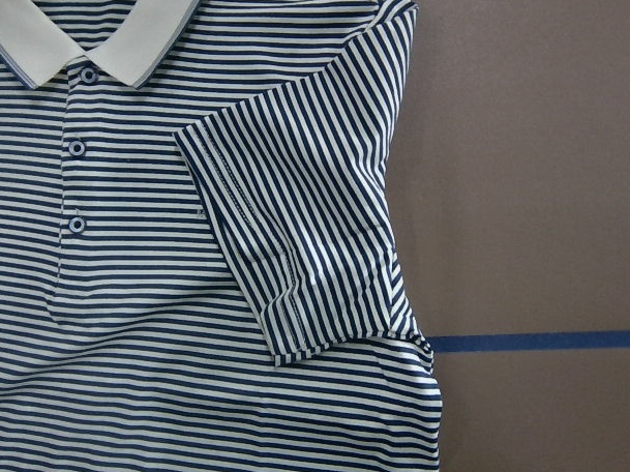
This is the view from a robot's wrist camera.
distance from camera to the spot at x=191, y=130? 30.3 cm.
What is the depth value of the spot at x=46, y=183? 31.6 cm.
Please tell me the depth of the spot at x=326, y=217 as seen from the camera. 29.3 cm.
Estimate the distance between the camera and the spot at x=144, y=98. 31.7 cm.
